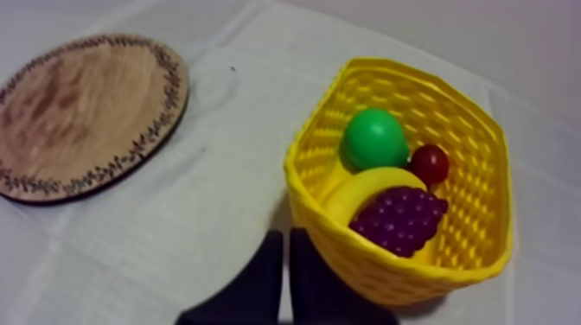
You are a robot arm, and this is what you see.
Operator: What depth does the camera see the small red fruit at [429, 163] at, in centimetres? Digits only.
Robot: 34.2
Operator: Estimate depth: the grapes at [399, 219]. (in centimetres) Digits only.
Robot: 27.8
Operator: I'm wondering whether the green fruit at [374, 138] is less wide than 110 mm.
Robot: Yep.
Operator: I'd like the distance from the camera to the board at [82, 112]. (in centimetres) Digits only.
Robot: 34.8
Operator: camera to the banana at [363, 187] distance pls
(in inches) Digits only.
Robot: 12.4
